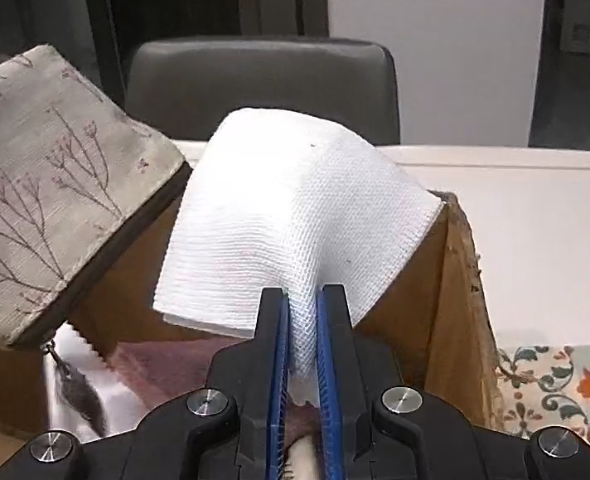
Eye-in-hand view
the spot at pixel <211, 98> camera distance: 0.64 m
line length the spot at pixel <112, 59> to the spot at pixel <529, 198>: 1.48 m
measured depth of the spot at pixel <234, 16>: 3.14 m
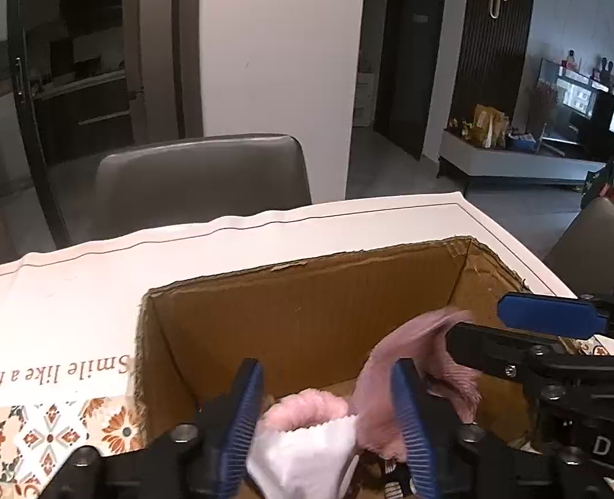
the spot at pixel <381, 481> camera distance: 0.23 m
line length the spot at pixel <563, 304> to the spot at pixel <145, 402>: 0.20 m
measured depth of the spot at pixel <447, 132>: 2.31 m
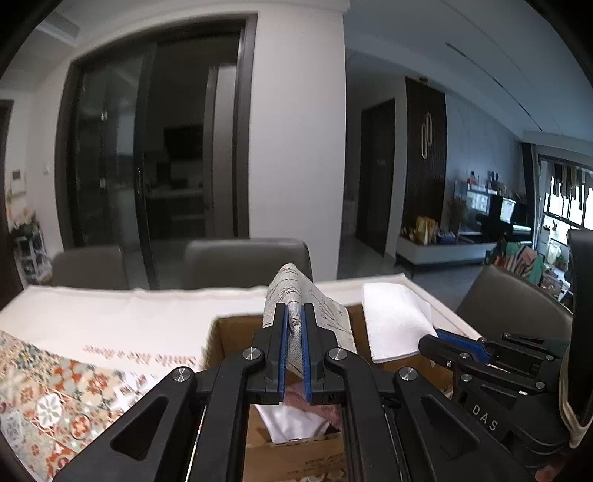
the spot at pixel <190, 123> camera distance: 2.77 m
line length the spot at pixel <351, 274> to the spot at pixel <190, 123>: 3.09 m
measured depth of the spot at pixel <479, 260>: 2.41 m
